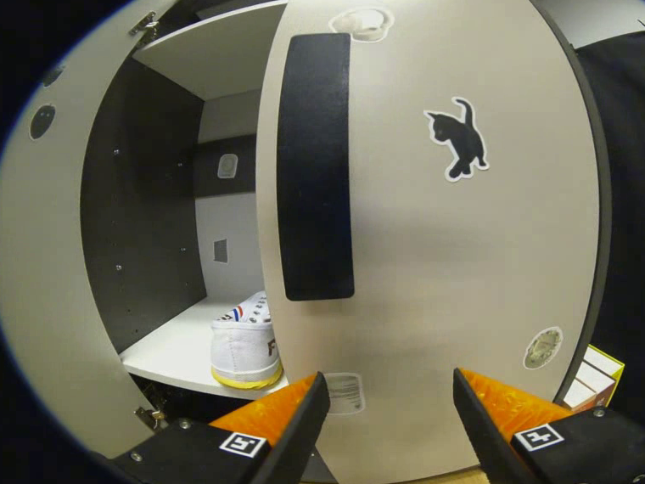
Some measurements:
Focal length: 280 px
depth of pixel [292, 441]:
8.0 cm
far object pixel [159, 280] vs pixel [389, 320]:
pixel [159, 280]
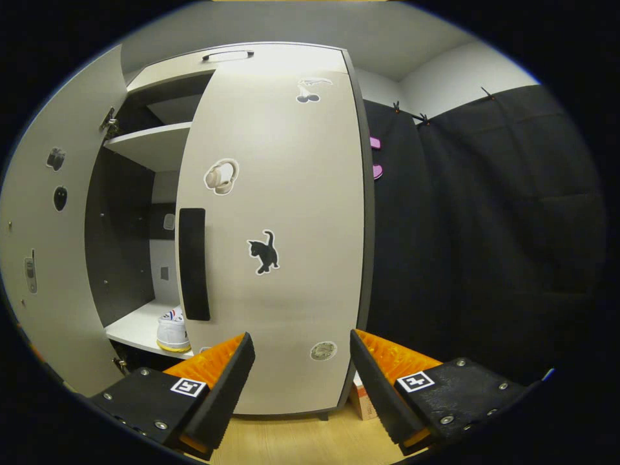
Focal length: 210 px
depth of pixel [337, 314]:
26.9 cm
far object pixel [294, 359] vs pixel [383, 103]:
pixel [383, 103]
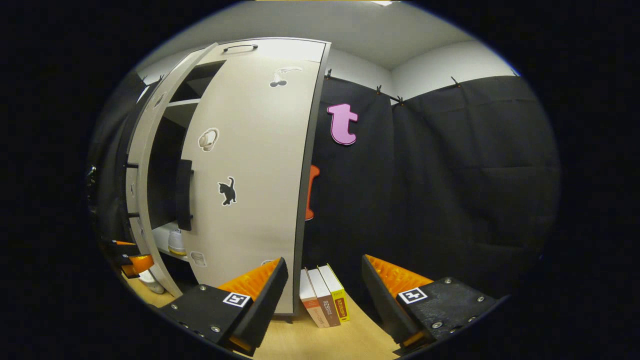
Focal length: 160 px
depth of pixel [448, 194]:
60.6 cm
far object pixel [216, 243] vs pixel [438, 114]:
pixel [438, 114]
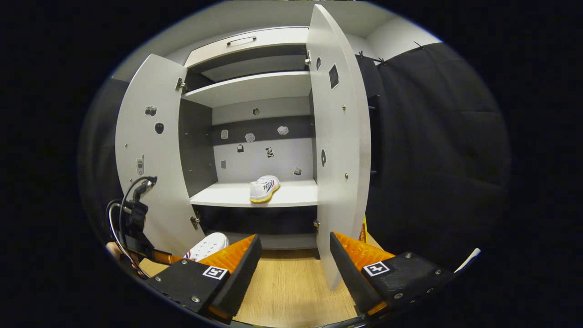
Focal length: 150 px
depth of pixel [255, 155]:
67.5 cm
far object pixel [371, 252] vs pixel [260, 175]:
pixel [260, 175]
